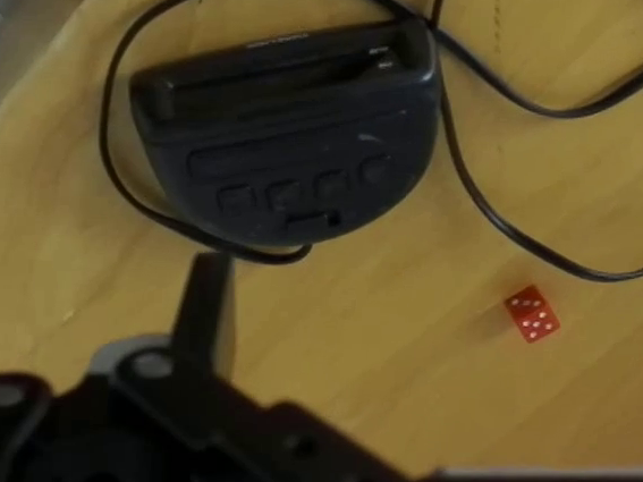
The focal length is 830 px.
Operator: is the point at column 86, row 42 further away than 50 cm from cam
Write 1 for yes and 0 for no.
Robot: 0
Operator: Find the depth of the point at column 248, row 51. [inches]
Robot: 10.6 in
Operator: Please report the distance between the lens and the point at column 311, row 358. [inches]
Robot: 14.0 in
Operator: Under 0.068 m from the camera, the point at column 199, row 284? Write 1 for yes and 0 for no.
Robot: 0
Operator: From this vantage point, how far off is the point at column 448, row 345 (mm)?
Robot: 362 mm
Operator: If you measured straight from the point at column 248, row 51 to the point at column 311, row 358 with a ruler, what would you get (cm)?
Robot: 14.2 cm
